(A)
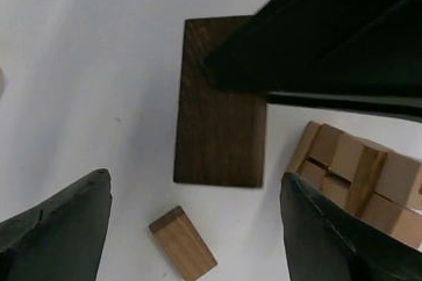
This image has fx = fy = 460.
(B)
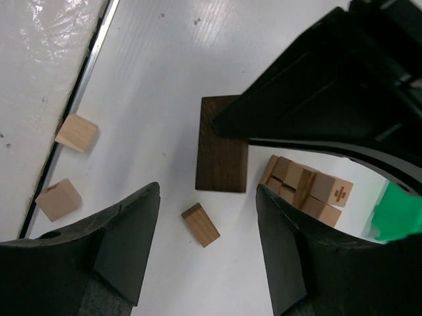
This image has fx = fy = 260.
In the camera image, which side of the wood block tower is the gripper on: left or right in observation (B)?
left
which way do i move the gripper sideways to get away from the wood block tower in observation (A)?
left
